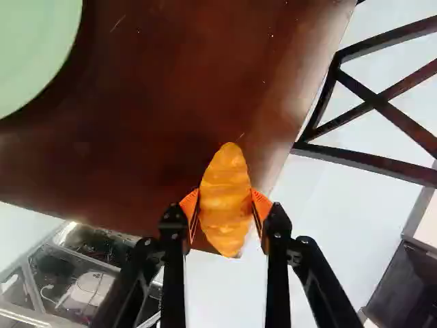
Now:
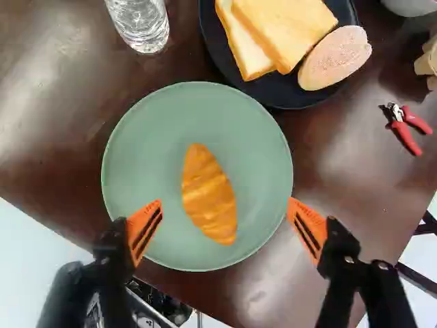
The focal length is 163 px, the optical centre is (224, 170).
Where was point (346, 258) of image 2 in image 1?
on the gripper
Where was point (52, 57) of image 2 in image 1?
out of view
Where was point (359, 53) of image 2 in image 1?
out of view
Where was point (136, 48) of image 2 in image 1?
out of view
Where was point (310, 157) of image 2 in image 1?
out of view
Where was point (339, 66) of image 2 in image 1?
out of view
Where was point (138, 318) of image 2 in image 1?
[83, 273]
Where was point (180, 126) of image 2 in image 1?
out of view
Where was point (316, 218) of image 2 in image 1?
moved
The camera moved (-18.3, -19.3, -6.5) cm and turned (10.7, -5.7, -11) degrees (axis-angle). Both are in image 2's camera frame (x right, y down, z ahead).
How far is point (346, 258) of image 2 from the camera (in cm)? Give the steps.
Match in image 1: it moves with the camera, so can't triangulate
Depth by eye ≈ 10.5 cm
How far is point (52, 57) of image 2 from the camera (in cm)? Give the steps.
Match in image 1: out of view, so can't triangulate
Depth by eye ≈ 19.6 cm
